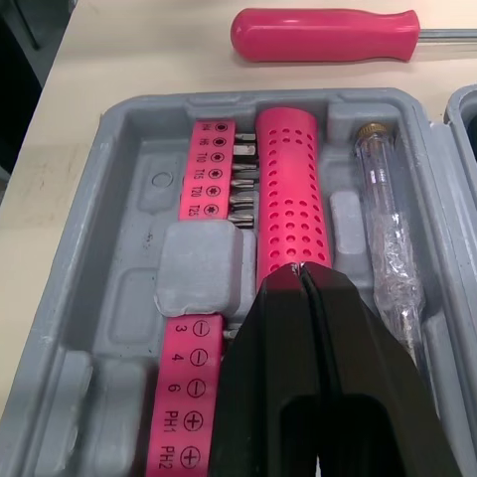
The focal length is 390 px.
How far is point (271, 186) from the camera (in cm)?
12.8
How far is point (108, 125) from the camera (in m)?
0.144
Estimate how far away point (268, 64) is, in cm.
19.0
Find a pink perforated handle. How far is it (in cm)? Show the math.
Pixel: (289, 189)
Edges: (259, 199), (321, 198)
Span in pixels = sqrt((321 - 259)^2 + (199 - 198)^2) = 62 px
True span ≈ 2.0 cm
Depth = focal length * true span / span in pixels = 390 * 2.0 / 62 = 12.6 cm
